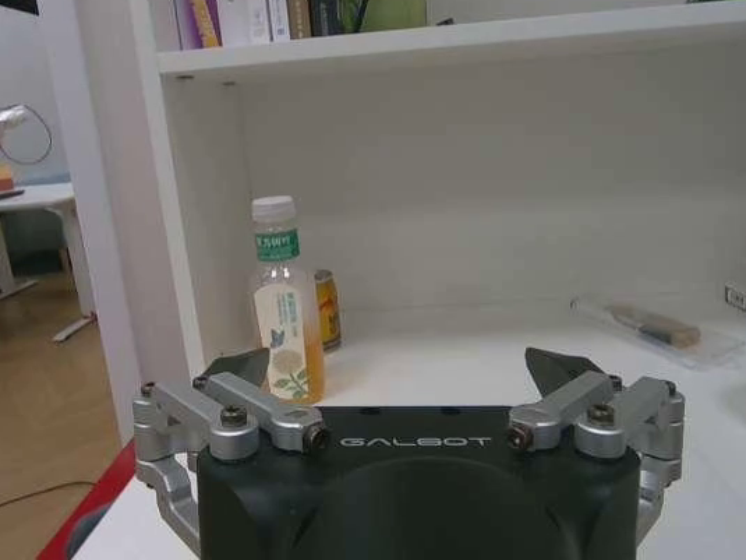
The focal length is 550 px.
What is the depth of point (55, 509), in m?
1.55
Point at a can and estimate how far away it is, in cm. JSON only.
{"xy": [332, 307], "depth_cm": 64.5}
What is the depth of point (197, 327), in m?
0.55
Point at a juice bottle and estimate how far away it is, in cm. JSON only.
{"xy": [282, 288], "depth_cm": 51.0}
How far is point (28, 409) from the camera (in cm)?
211.3
